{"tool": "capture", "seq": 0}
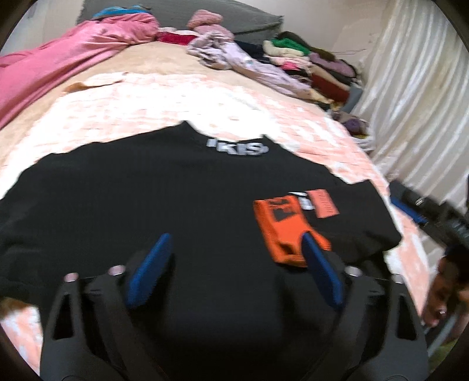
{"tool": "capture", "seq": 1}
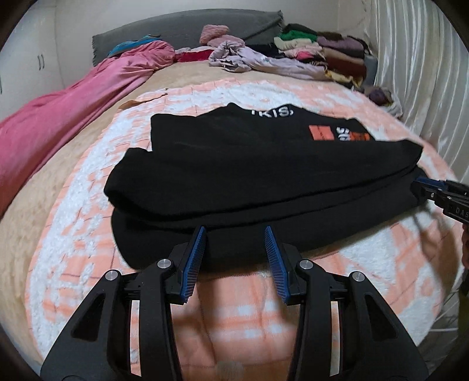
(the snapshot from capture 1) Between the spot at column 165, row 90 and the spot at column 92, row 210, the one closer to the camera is the spot at column 92, row 210.
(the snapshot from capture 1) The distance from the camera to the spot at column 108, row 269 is 12 centimeters.
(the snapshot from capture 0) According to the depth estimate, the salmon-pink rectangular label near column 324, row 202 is 23 centimeters from the camera.
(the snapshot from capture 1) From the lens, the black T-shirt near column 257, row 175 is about 15 centimeters away.
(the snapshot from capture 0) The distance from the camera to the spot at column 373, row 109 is 131 centimeters.
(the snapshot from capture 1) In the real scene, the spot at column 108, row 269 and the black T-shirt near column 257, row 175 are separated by 16 centimeters, point to point.
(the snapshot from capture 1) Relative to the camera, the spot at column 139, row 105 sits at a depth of 43 centimeters.
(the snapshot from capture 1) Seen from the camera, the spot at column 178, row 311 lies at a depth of 10 centimeters.
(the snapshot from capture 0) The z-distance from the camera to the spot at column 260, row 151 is 25 centimeters.
